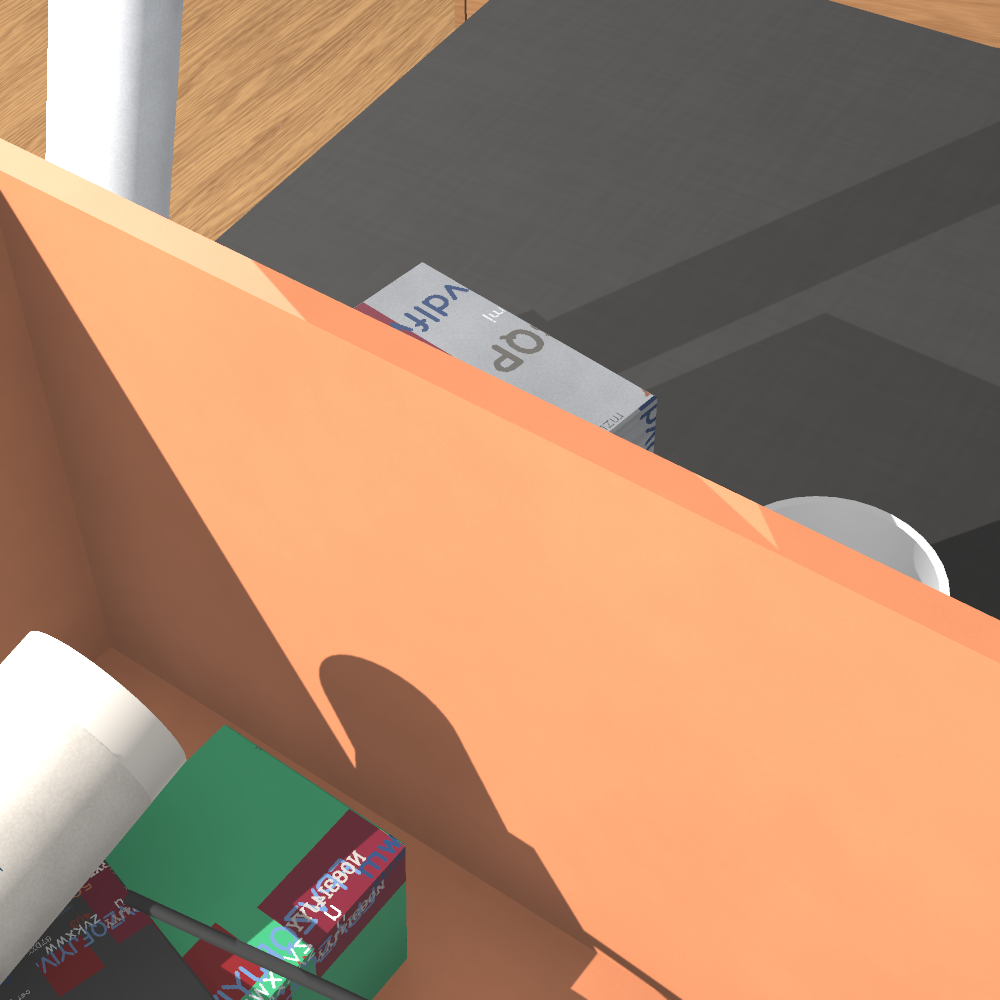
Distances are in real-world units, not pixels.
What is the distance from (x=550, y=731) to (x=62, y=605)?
0.688 feet

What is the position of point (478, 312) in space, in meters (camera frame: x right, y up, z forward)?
(-0.007, 0.059, 0.565)

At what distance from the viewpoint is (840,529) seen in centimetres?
57.9

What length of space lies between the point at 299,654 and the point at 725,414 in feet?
0.83

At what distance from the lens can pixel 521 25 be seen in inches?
38.31

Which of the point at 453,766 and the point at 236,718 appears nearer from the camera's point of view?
the point at 453,766

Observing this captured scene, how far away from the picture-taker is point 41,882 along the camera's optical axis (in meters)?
0.46

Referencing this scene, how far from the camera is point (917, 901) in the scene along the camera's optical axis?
45.5 centimetres

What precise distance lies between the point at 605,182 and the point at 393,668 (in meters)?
0.39

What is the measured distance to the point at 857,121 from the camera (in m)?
0.91

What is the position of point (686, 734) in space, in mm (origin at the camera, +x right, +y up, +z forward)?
(49, -61, 473)

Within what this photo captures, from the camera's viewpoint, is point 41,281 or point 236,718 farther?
point 236,718

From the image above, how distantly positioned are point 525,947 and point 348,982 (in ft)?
0.22

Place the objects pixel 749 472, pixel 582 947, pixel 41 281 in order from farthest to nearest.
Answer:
pixel 749 472, pixel 582 947, pixel 41 281

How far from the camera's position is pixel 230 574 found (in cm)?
57.7

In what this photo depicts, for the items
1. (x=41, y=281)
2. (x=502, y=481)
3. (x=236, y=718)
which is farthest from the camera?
(x=236, y=718)

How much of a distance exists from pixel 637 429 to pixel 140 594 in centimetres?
19.6

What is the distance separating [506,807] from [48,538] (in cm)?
18.4

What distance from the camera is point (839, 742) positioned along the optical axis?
43.5 centimetres

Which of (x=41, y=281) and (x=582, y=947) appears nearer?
(x=41, y=281)

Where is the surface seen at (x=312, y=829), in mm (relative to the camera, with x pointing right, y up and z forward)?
(-55, -97, 533)

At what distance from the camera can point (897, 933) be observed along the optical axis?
18.48 inches

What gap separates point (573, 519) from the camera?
1.465ft
